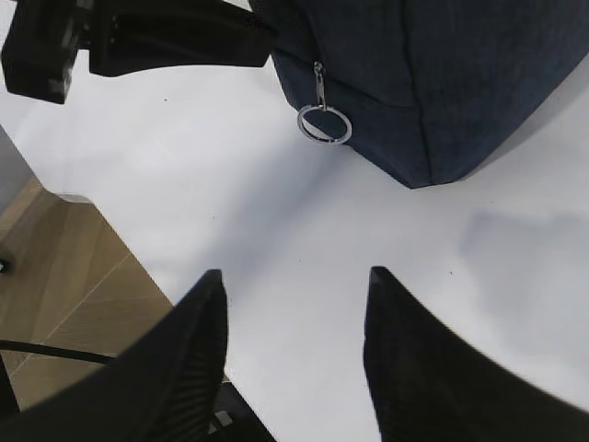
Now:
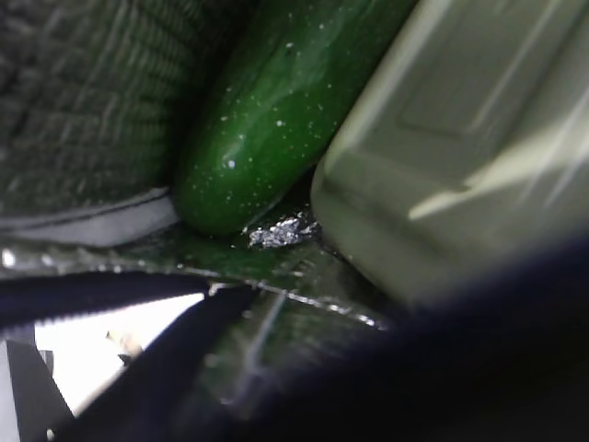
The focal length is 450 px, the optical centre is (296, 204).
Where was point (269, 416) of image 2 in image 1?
on the gripper
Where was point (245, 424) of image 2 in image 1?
on the gripper
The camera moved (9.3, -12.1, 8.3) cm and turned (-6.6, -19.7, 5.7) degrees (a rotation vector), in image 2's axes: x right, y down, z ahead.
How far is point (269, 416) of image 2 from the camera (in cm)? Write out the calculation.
Same point in image 1: it moves with the camera, so can't triangulate
Depth by eye ≈ 6.1 cm
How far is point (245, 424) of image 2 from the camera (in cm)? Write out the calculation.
Same point in image 1: it moves with the camera, so can't triangulate
Depth by eye ≈ 5.8 cm
